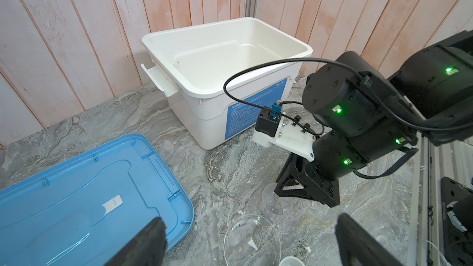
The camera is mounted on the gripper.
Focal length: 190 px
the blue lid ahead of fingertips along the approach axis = 14 centimetres
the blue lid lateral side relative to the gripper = left
